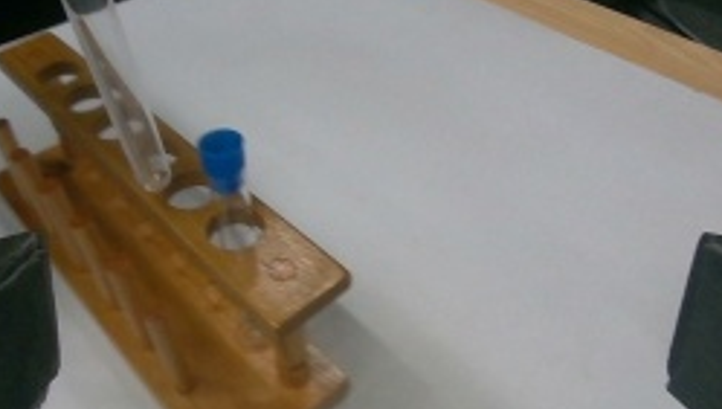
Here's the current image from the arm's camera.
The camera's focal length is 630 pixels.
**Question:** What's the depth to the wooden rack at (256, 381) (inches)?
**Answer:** 10.5 inches

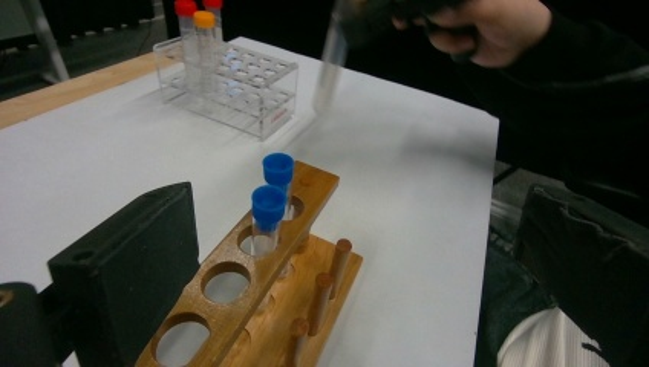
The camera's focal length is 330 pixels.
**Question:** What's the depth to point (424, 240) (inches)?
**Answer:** 12.3 inches

